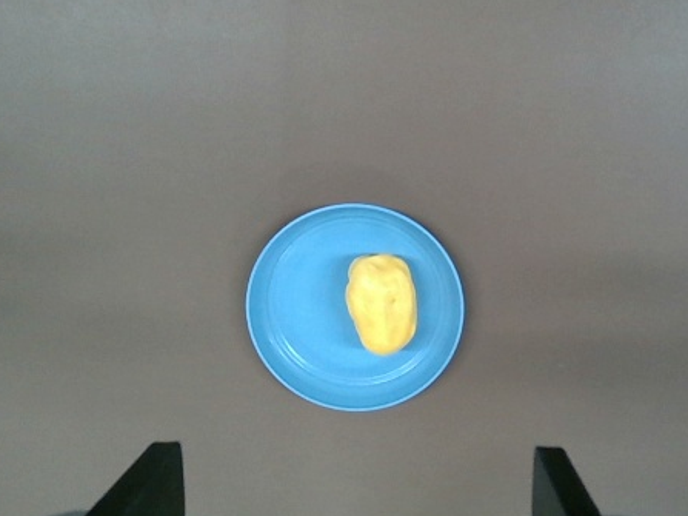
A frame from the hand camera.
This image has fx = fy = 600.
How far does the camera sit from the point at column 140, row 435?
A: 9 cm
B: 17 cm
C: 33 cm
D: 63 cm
D
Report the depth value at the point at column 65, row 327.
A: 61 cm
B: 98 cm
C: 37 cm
A
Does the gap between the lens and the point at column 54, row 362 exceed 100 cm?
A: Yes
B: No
B
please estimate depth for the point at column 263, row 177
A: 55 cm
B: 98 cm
A
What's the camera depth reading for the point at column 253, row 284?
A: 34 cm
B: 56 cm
B
